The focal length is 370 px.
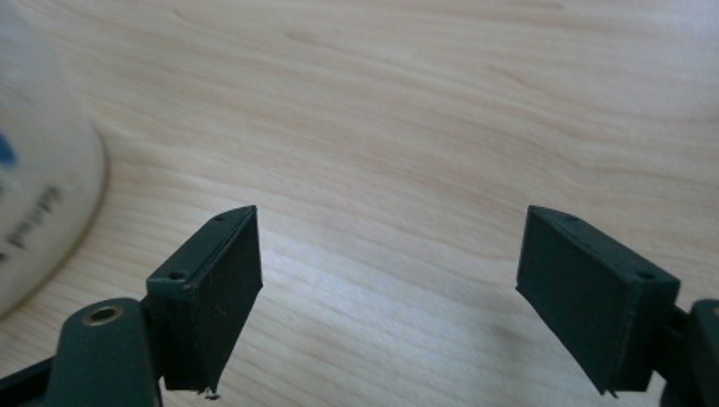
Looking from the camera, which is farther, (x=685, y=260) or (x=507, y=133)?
(x=507, y=133)

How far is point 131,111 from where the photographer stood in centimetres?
19.9

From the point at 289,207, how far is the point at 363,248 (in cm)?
3.7

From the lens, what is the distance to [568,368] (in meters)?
0.114

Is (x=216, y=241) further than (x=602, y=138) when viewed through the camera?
No

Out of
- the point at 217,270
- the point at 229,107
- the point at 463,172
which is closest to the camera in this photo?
the point at 217,270

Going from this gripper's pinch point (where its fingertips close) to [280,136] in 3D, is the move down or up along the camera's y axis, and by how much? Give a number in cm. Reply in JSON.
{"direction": "up", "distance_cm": 3.8}

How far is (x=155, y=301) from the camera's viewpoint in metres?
0.063

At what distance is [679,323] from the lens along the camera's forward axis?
6.5 cm

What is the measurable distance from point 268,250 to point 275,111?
7.5 centimetres

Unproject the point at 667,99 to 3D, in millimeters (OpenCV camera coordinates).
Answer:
(134, -45, 159)

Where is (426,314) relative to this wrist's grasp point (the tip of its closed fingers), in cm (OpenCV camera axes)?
(1.5, 3.2, 1.5)

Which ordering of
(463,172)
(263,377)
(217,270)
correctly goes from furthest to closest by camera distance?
1. (463,172)
2. (263,377)
3. (217,270)

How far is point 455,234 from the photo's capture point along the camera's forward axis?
0.140 metres

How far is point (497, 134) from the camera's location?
16.0cm

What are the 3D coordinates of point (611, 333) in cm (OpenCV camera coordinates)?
(4.7, 2.4, 6.8)

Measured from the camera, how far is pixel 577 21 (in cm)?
18.9

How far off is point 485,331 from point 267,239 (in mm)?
88

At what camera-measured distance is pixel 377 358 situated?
4.82 inches

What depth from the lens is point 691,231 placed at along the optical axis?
0.130 metres

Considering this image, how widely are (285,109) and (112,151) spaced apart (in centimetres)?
9.1

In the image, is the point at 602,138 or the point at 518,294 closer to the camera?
the point at 518,294

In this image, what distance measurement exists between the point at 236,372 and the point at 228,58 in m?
0.169

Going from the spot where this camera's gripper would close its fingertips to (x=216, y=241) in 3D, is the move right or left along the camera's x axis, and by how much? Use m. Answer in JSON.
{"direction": "left", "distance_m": 0.039}

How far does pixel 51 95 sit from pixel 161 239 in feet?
0.221

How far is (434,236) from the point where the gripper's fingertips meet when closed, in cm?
3.6

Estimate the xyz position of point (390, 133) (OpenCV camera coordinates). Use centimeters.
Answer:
(1.5, -3.2, 16.8)
